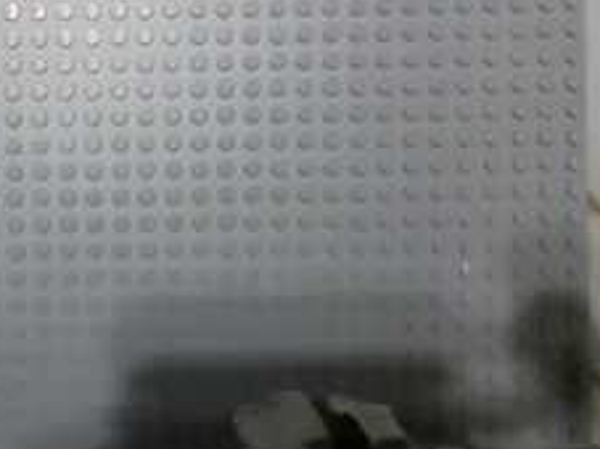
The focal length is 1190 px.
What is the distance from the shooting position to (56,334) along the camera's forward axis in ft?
1.151

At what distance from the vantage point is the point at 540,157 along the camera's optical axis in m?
0.373

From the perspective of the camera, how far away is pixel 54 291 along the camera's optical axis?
1.149ft

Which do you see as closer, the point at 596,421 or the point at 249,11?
the point at 249,11

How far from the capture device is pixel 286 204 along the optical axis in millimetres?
361

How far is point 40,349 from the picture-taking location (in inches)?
13.79

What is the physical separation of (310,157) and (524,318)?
0.079 meters

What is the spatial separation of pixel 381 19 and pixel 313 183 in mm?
53

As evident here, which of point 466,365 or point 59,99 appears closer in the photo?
point 59,99

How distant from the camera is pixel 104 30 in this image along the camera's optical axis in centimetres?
35.0

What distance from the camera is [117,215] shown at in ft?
1.157

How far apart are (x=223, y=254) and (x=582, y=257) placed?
10.7 centimetres

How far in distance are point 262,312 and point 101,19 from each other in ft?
0.328

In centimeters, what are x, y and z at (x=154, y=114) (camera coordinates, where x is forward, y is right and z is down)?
(35.4, -4.3, -3.3)

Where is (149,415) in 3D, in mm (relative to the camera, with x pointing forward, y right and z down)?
(356, -45, 57)

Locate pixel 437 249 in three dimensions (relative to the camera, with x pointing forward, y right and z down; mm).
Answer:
(368, 40, 7)

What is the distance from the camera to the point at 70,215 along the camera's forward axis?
0.350m

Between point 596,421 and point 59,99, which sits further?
point 596,421

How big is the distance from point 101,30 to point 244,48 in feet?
0.141

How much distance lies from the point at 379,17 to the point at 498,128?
48mm

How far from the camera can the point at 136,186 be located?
0.353 meters
